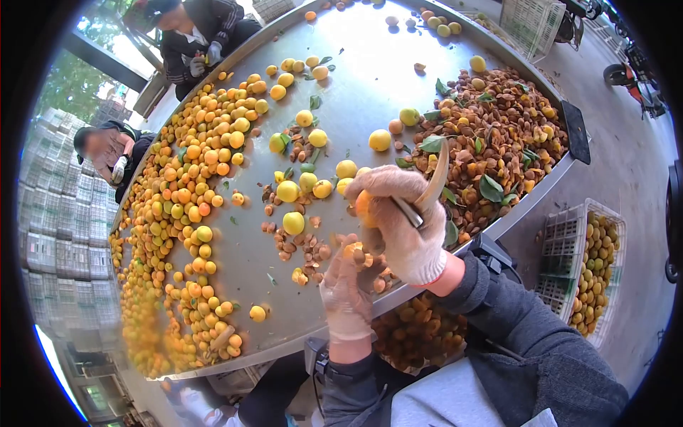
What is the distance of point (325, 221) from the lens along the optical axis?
17.79 inches

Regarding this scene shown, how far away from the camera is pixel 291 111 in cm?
54.9

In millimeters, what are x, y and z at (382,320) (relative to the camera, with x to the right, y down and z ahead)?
(85, 287, 549)

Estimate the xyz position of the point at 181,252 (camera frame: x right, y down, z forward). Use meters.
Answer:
(-0.641, 0.139, 0.636)

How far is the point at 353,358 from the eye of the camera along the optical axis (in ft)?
0.85

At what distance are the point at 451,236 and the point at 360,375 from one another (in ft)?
0.92

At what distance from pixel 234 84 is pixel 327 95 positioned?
1.594 feet

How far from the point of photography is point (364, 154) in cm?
45.4

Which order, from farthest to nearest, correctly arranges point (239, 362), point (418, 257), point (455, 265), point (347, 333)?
point (239, 362) > point (347, 333) > point (455, 265) > point (418, 257)

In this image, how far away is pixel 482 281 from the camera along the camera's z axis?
225 millimetres

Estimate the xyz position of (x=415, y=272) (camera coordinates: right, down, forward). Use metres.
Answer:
(0.063, 0.056, 0.204)

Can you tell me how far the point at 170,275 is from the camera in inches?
22.36

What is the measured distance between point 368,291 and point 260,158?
460 millimetres

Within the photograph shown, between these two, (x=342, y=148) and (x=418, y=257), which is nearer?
(x=418, y=257)

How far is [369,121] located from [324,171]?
155mm

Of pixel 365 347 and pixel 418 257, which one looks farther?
pixel 365 347

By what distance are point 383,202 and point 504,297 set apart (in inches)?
8.19

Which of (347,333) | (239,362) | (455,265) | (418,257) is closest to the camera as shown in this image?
(418,257)

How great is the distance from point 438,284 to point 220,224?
0.54 metres

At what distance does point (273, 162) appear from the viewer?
1.747ft

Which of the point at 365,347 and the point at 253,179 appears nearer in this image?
the point at 365,347

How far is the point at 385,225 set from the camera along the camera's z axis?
0.616 feet

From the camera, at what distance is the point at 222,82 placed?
2.216 feet
